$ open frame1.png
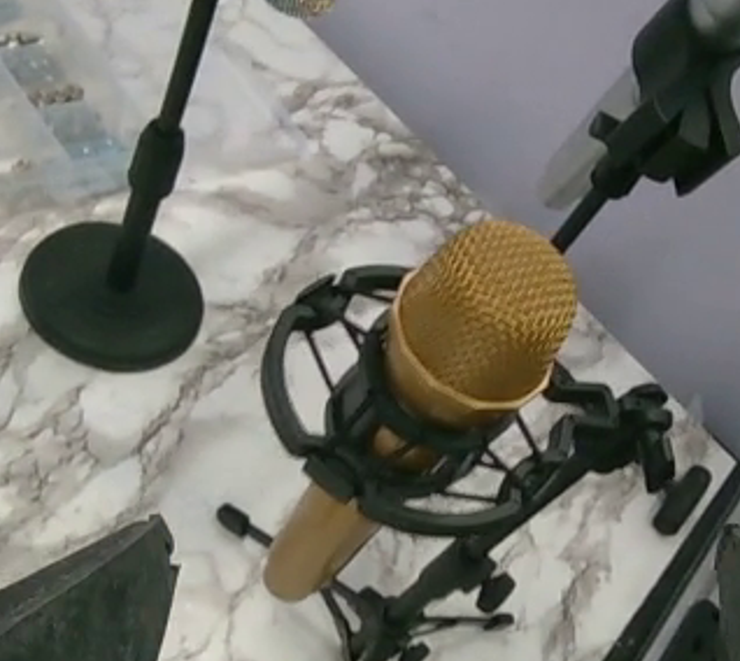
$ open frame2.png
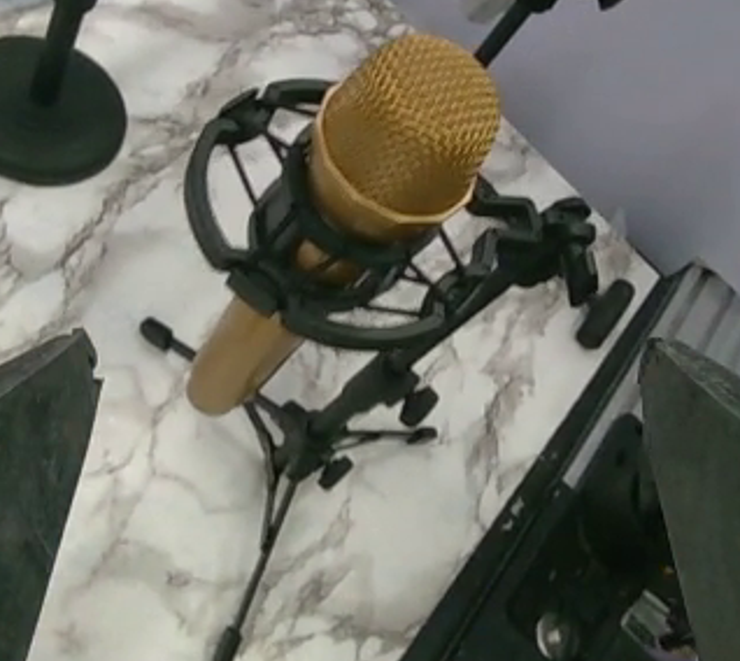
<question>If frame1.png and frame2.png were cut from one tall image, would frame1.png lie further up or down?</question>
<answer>up</answer>
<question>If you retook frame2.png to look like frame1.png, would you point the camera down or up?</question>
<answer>up</answer>
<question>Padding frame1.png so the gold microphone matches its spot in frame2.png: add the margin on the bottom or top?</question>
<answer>bottom</answer>
